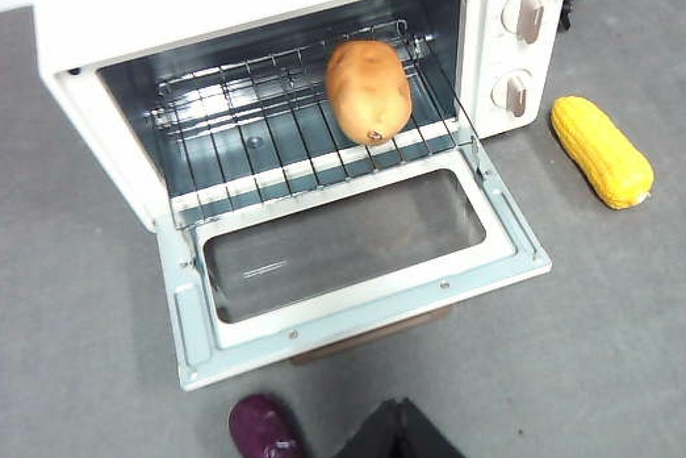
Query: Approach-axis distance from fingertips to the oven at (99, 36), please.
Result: 293 mm forward.
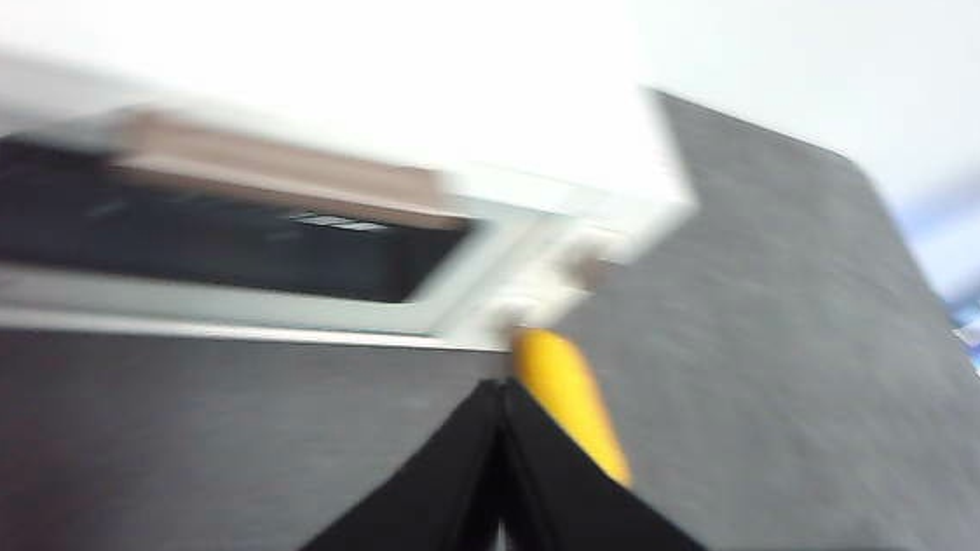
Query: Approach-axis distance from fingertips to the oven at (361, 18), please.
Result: 258 mm forward.
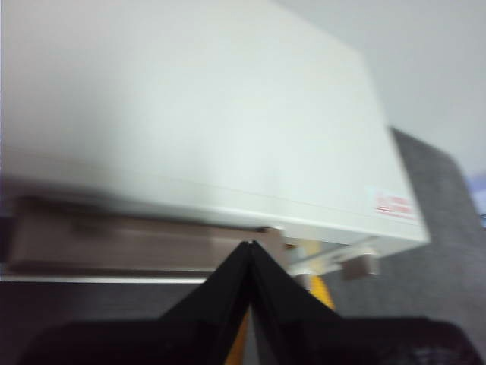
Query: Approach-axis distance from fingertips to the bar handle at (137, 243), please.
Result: 30 mm forward.
